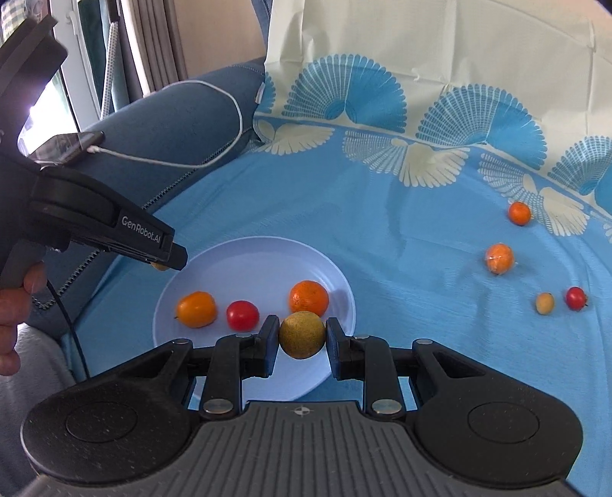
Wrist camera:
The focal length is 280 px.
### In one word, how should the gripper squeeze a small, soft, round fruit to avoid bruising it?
Gently

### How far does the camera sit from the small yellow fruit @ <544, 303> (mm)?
247

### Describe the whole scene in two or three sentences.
A black gripper holds a small round yellowish-brown item above a pale plate that has a few red and orange round items on it, and more small round items lie on the blue patterned tablecloth to the right. At the left, a hand holds another black device marked with white lettering. Behind it are a dark blue padded seat and a phone with a white cable.

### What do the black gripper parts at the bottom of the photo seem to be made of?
Black plastic or rubber

